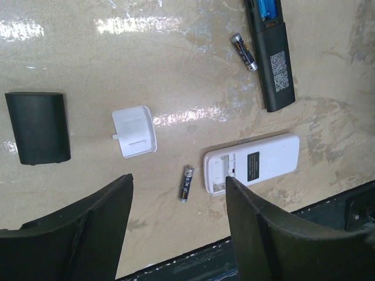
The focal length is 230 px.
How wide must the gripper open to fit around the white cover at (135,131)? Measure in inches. 1.6 inches
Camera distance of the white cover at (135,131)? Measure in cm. 22.5 centimeters
